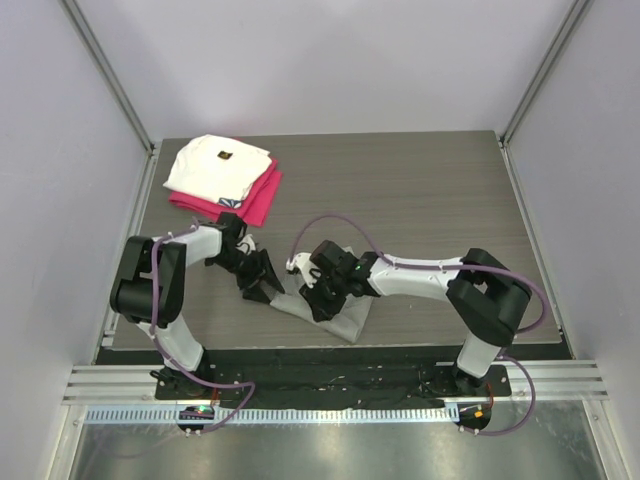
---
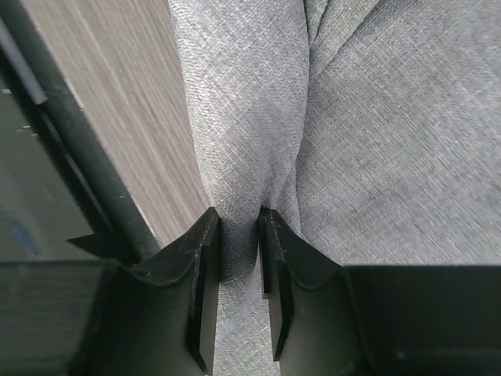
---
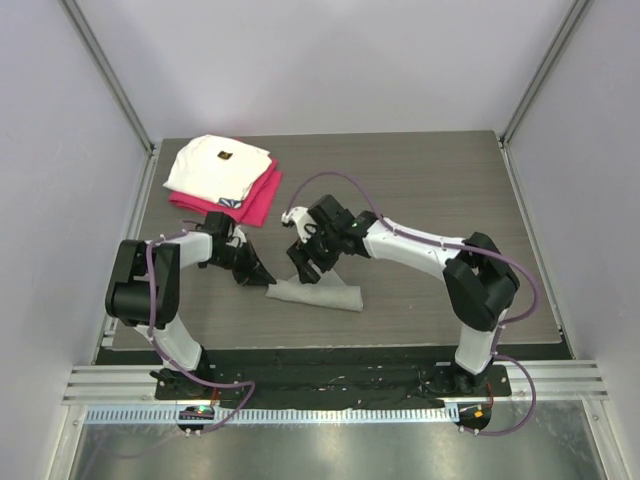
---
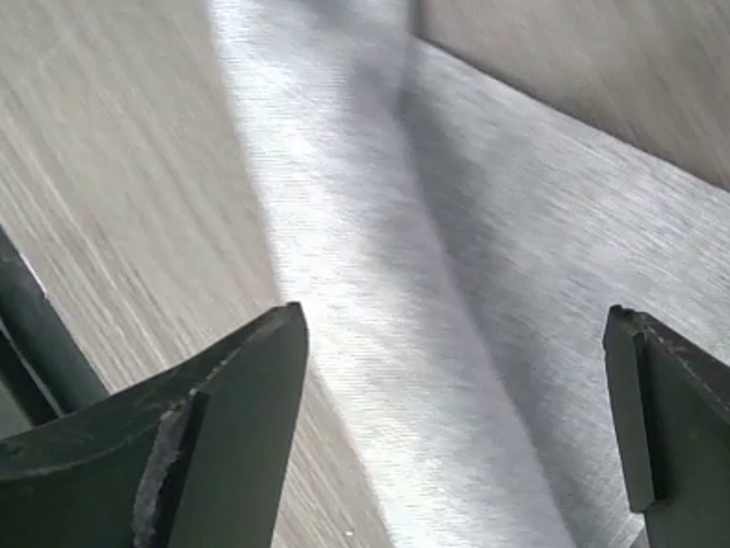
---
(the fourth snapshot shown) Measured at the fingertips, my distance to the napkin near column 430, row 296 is 4.1 cm.
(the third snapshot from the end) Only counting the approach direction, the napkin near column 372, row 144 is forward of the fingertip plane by 1.6 cm.
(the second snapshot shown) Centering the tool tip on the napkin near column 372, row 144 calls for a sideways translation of 5.5 cm to the right.
